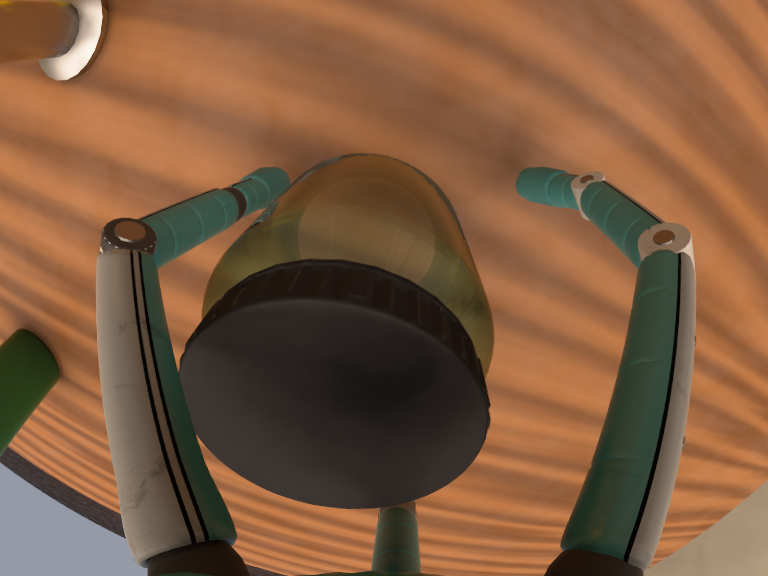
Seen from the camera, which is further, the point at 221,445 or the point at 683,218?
the point at 683,218

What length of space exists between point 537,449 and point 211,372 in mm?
275

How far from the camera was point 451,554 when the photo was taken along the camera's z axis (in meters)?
0.39

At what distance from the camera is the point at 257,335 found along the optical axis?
0.256 feet

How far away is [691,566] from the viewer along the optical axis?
137.1 centimetres

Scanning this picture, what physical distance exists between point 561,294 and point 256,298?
181mm

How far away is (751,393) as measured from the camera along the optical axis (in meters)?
0.25

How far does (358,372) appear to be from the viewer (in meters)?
0.08

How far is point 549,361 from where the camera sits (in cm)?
23.1

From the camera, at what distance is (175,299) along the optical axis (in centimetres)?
22.0

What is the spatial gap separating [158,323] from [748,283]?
0.33 meters

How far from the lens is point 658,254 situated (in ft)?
0.23

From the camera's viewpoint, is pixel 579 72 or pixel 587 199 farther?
pixel 579 72

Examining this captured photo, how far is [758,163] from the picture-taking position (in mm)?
154

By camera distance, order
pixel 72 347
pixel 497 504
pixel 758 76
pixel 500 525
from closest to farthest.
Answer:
pixel 758 76
pixel 72 347
pixel 497 504
pixel 500 525

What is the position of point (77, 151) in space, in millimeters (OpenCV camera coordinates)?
(-183, -81, 172)

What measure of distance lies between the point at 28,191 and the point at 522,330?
341 mm

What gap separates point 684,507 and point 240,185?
0.61 m

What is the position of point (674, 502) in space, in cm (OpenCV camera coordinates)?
(37.1, 27.4, 34.7)

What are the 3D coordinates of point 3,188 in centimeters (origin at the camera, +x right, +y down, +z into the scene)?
(-27.9, -7.3, 18.2)

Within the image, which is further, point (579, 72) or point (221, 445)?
point (579, 72)

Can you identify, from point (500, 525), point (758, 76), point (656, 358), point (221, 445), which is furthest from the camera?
point (500, 525)

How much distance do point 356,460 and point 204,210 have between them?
3.27 inches
